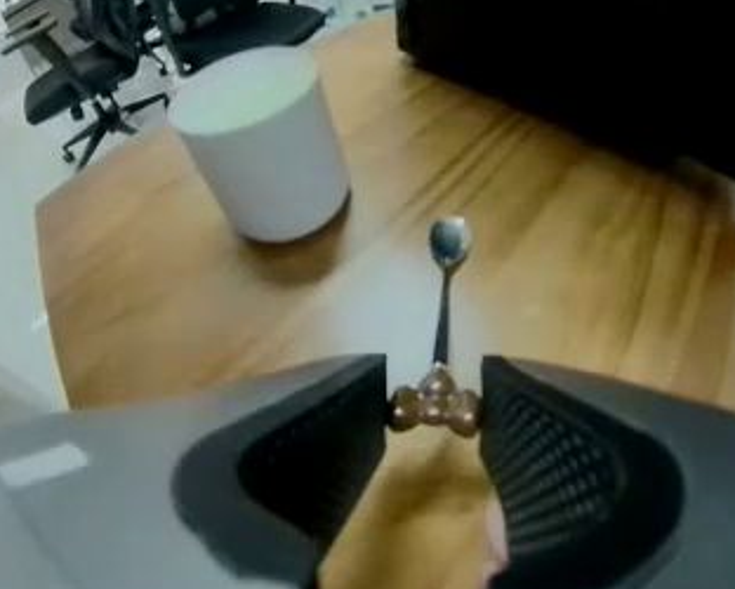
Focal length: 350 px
> How far does the spot at pixel column 632, row 359 lie from the point of view of this shot?
154 millimeters
> Find the real distance, not the image one, between the wooden worktop located at column 665, row 260 and the white cup located at column 267, row 144.
235 millimeters
> Can you tell how far the white cup located at column 267, row 144 is from the camera?
156 millimeters
> Is the spoon located at column 446, row 290 more in the foreground than the spot at pixel column 215, row 286? (Y/N)
Y
> What's the depth of the wooden worktop located at column 665, row 260 in this frame?
170 millimeters
> Estimate the real-world distance between the spot at pixel column 210, row 48 and the spoon located at column 446, row 290.
1338 millimeters
> Estimate the distance from the camera to the spot at pixel column 111, row 76.
1210 millimeters
